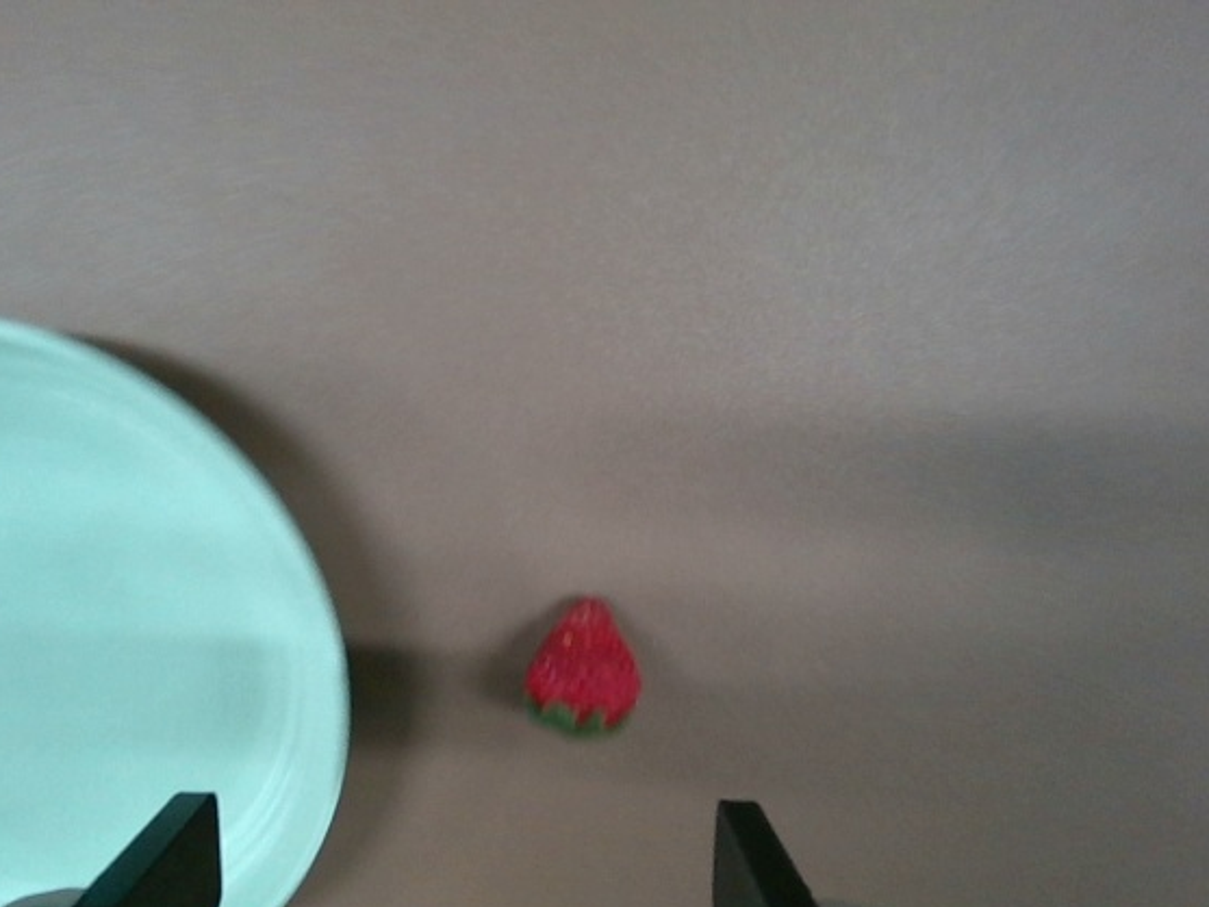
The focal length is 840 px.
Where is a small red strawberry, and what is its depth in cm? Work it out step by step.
Pixel: (584, 673)
Opposite edges: (543, 718), (621, 640)
Apparent size = sqrt((621 - 543)^2 + (718 - 640)^2) = 110 px
Physical size ≈ 3.0 cm
Depth = focal length * physical size / apparent size = 840 * 3.0 / 110 = 22.9 cm
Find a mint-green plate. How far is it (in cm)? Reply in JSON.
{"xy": [77, 619], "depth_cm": 23.9}
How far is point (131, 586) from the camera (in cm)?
23.6
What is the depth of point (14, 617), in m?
0.24
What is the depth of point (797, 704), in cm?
24.6
